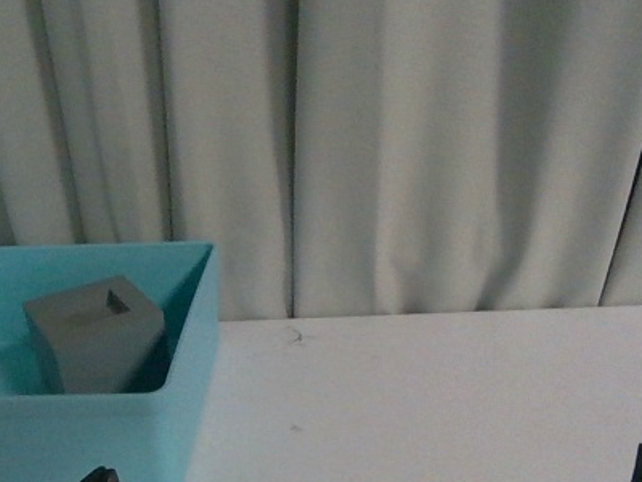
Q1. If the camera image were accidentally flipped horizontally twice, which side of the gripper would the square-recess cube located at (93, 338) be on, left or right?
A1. left

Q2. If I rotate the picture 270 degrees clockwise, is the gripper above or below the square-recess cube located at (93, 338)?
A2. above

